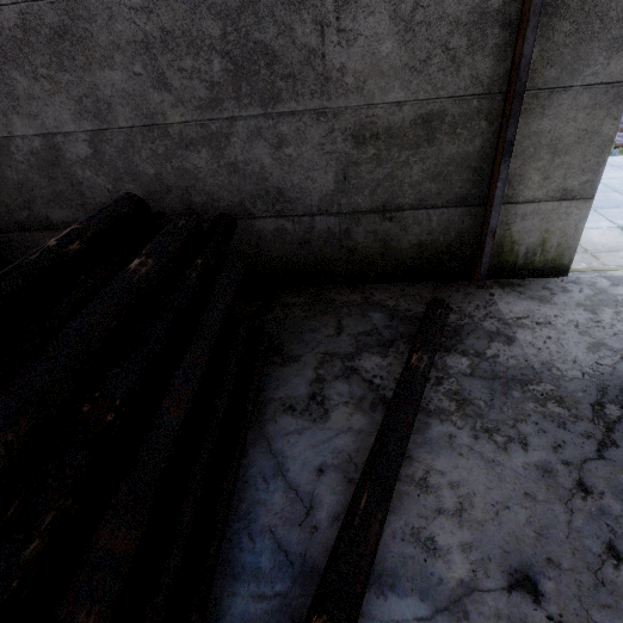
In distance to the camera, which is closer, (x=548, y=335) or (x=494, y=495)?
(x=494, y=495)

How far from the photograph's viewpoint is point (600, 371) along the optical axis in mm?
4157

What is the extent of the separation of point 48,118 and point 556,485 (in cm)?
711

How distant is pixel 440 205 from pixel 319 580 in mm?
4671

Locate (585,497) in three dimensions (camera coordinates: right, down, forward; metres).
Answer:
(2.21, 1.50, 3.04)

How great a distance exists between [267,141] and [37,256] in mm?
3193

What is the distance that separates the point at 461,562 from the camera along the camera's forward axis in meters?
2.72

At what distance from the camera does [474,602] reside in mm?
2514

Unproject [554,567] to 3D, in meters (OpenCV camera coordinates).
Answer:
(1.72, 1.82, 2.64)

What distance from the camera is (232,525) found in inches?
121

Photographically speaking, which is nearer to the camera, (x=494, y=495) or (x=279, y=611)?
(x=279, y=611)

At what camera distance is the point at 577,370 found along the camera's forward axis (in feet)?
13.8

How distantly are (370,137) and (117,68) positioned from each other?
3215mm

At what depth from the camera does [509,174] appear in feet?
16.7

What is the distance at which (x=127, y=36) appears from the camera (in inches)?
180

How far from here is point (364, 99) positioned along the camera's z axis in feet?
15.5

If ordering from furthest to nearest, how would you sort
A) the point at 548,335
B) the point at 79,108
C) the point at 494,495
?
the point at 79,108
the point at 548,335
the point at 494,495

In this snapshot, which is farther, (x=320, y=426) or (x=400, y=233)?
(x=400, y=233)

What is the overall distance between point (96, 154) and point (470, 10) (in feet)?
16.2

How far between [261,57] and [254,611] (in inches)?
214

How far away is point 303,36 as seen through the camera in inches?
175

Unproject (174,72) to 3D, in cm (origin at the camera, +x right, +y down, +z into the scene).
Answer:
(-166, -289, 473)

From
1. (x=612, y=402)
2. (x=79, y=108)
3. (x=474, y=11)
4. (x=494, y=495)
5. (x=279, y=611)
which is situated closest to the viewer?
(x=279, y=611)
